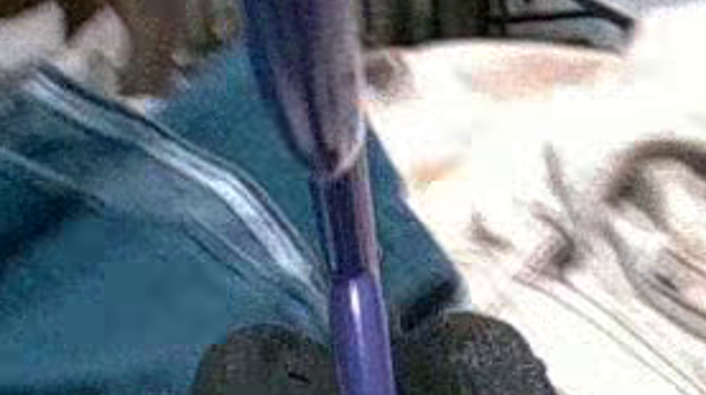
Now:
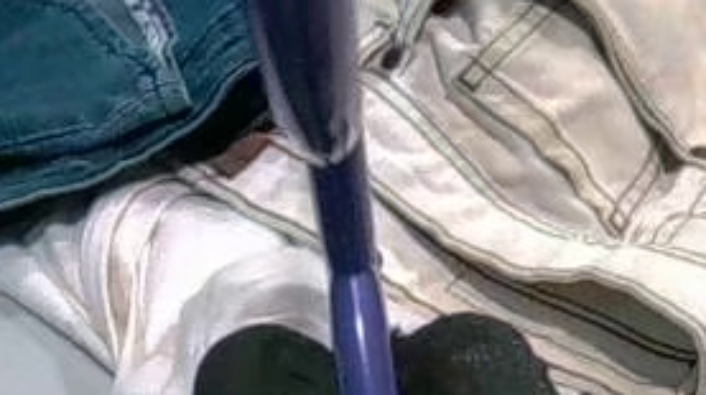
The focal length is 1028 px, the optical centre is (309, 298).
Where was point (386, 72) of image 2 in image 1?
[561, 274]
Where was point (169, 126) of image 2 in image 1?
hidden
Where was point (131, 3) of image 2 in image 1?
[250, 220]
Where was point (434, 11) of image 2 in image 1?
[607, 201]
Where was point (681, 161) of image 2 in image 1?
out of view
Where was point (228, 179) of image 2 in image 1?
out of view
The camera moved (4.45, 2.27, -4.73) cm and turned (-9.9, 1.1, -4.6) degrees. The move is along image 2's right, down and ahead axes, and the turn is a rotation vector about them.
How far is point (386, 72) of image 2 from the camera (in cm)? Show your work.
Same point in image 1: (561, 274)
Lens distortion: small
Without the rotation = (561, 274) rotated by (9.9, -1.1, 4.6) degrees = (553, 114)
Shift in x = 553 − 386 = 167 px
Pixels from centre = 553 − 309 = 244 px
Depth = (focal length × move right − pixels from centre × move ahead) ÷ shift = (1028 × 4.45 − 244 × (-4.73)) ÷ 167 = (4574.6 − (-1154.12)) ÷ 167 = 5728.72 ÷ 167 = 34.3 cm
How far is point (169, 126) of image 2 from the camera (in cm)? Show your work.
Same point in image 1: hidden, so can't triangulate
Depth by eye ≈ 32.5 cm
